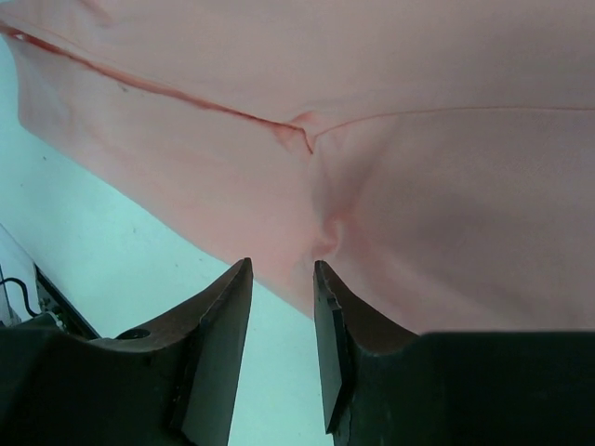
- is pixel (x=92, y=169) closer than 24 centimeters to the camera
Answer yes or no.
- no
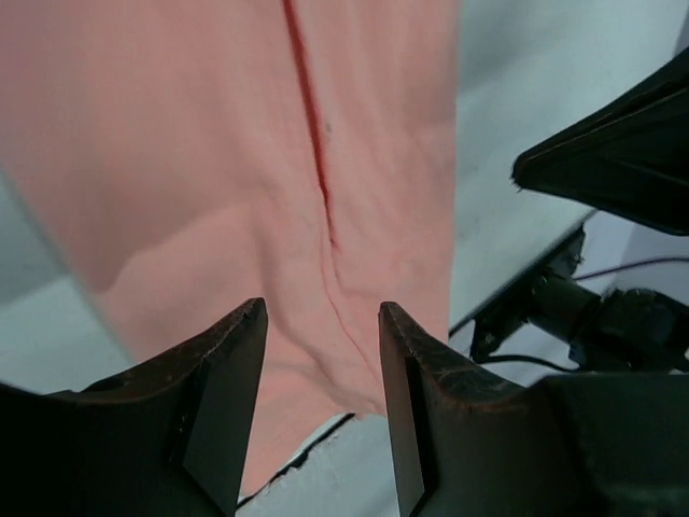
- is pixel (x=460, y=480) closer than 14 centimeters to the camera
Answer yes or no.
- yes
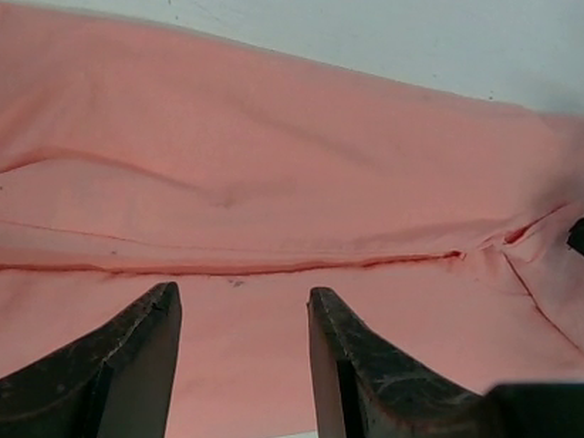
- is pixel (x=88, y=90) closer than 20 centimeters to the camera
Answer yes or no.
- no
